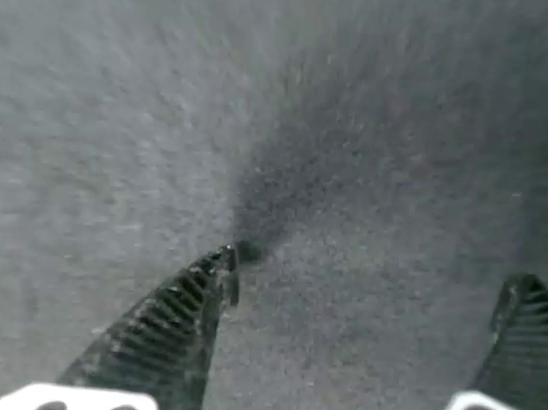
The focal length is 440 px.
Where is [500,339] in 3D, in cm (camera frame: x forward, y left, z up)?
(9.4, -4.7, -2.8)

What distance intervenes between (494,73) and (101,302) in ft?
0.414

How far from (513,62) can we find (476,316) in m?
0.078

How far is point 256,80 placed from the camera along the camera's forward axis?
99 millimetres

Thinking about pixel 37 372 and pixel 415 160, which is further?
pixel 37 372

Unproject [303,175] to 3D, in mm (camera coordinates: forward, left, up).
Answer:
(112, -7, 8)

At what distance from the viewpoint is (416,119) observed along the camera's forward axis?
103mm

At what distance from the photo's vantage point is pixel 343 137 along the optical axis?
0.106 metres

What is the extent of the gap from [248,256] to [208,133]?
39mm

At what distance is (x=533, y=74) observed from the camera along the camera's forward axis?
3.85 inches

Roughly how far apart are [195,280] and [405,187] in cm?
5.8

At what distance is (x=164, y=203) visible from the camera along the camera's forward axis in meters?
0.118

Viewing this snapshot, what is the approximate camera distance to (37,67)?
0.100 metres

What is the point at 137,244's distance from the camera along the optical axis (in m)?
0.126

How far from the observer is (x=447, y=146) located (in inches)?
4.20

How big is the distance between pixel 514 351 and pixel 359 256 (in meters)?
0.046

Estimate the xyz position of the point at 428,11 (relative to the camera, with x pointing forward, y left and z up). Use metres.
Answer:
(0.091, -0.032, 0.040)

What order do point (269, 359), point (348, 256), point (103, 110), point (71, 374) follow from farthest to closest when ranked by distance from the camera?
point (269, 359) → point (348, 256) → point (103, 110) → point (71, 374)

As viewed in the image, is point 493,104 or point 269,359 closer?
point 493,104

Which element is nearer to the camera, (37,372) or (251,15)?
(251,15)

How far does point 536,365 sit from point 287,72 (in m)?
0.078

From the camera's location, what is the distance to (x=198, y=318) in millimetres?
100

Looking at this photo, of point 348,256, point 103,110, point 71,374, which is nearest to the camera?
point 71,374
